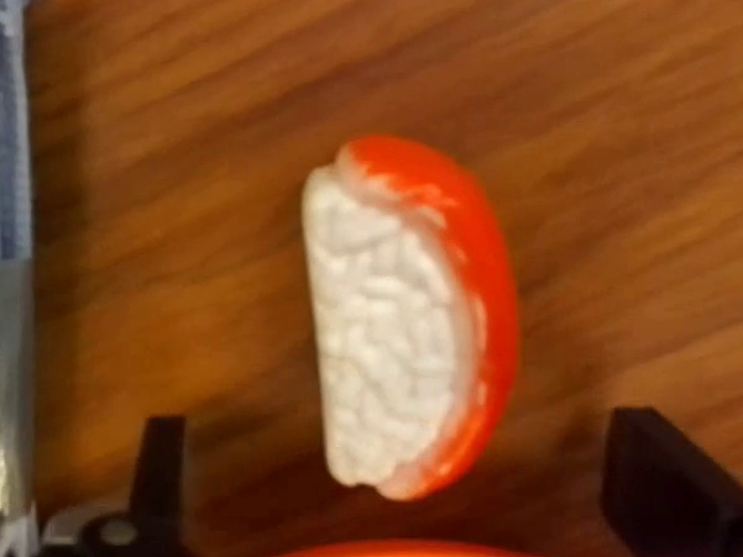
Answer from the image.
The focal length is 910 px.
gripper opening for the plush toy (cm) = 3.2
the plush toy longest dimension (cm) = 5.7
